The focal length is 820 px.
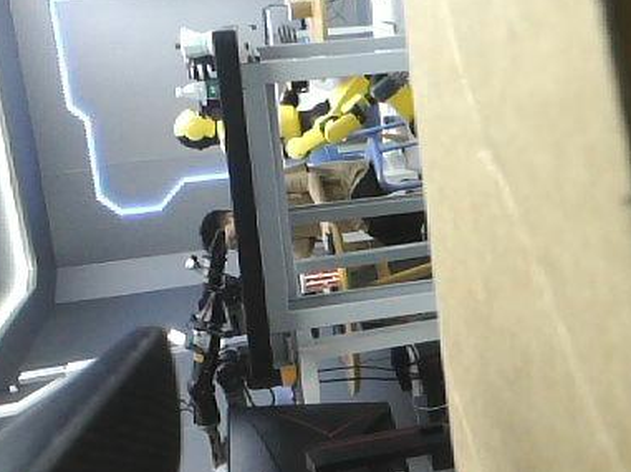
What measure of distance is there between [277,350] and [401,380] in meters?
0.503

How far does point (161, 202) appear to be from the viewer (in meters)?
4.973

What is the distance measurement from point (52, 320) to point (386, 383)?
2926 mm

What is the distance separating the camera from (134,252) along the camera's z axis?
199.11 inches

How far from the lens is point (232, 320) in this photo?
7.350 ft

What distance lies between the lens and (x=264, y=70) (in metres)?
1.694

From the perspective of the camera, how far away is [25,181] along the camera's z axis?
4789mm

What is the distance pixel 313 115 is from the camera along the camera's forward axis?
3.921 meters

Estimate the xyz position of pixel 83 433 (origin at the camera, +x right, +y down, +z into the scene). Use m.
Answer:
(-0.024, 0.021, 0.093)

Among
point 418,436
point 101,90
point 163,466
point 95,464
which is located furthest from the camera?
point 101,90

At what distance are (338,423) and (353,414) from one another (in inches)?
1.53

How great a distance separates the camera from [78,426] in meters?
0.093

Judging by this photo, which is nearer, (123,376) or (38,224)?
(123,376)

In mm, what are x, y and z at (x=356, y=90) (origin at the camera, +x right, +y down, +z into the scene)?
(190, -678, 3760)

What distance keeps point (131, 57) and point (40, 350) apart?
1669 mm

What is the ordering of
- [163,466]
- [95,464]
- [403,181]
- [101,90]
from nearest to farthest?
[95,464], [163,466], [403,181], [101,90]

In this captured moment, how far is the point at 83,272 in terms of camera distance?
5.060 metres

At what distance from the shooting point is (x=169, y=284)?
502.7 cm

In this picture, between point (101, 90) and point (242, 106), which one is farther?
point (101, 90)

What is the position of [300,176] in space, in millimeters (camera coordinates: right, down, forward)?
(-73, -292, 4017)

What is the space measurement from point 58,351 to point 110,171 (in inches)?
41.54

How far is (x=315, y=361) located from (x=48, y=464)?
198.6 centimetres

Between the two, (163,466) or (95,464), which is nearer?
(95,464)
